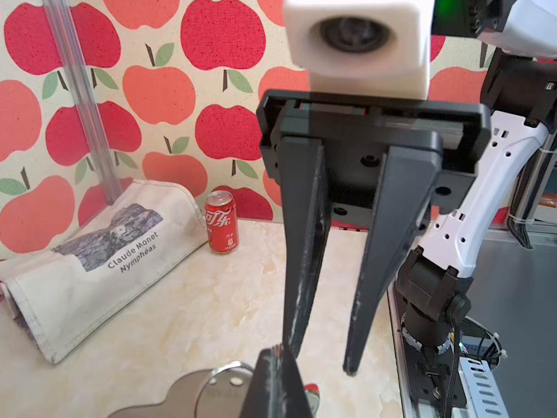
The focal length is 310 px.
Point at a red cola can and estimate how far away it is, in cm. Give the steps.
Pixel: (221, 216)
Edge pixels: (219, 190), (224, 252)
Size in pixels = √((224 − 219)² + (252 − 190)²) = 62 px
True size ≈ 12.4 cm
Depth = focal length × true size / size in pixels = 310 × 12.4 / 62 = 62.0 cm
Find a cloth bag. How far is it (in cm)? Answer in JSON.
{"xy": [65, 286], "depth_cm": 50.8}
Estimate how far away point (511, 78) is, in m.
0.371
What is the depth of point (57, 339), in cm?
48.3
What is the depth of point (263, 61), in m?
0.664
